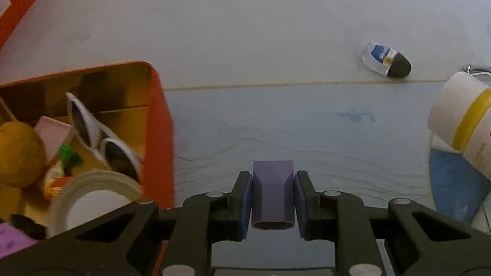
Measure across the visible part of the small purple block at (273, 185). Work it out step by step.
Actual span ≈ 3.1 cm
Edges: (273, 160), (273, 229)
Span in the image = 229 − 160 = 69 px
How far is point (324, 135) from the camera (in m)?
0.266
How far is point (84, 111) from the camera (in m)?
0.214
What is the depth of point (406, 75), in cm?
31.0
